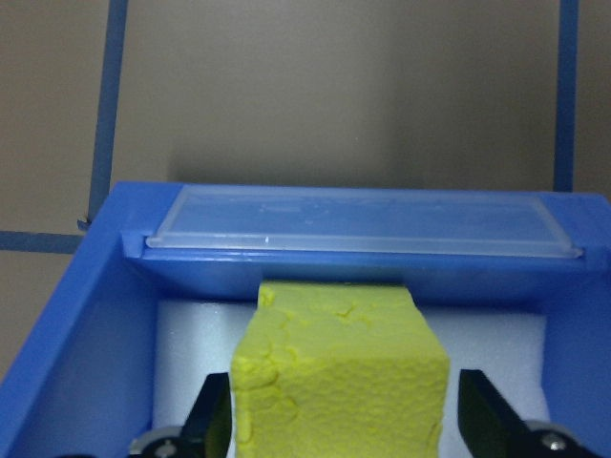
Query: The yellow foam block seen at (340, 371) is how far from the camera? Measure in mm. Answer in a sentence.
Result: The estimated depth of the yellow foam block seen at (340, 371) from the camera is 122 millimeters.
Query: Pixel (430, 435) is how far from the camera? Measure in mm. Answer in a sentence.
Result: The estimated depth of pixel (430, 435) from the camera is 126 millimeters.
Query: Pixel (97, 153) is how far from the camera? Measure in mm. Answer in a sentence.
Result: The estimated depth of pixel (97, 153) from the camera is 232 millimeters.
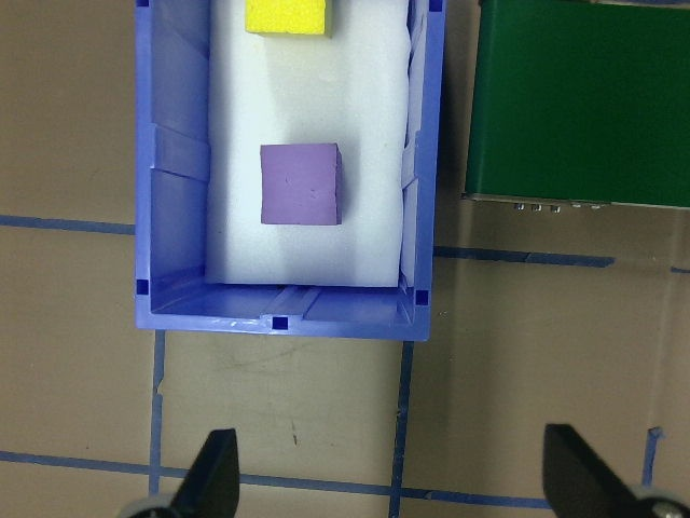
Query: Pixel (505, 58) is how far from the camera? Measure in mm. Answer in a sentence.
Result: The estimated depth of pixel (505, 58) from the camera is 379 millimeters.
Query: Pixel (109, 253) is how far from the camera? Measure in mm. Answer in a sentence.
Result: The estimated depth of pixel (109, 253) from the camera is 478 millimeters.
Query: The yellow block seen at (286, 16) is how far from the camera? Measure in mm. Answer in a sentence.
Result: The estimated depth of the yellow block seen at (286, 16) from the camera is 359 millimeters.
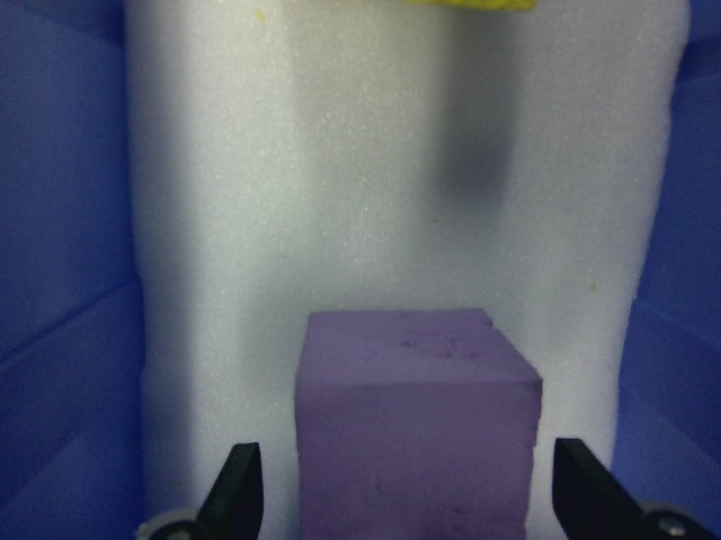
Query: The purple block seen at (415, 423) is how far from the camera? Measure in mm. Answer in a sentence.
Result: The estimated depth of the purple block seen at (415, 423) from the camera is 123 millimeters.
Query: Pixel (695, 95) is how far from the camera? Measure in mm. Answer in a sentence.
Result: The estimated depth of pixel (695, 95) from the camera is 153 millimeters.
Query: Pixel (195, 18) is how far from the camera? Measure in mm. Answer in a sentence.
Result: The estimated depth of pixel (195, 18) from the camera is 154 millimeters.
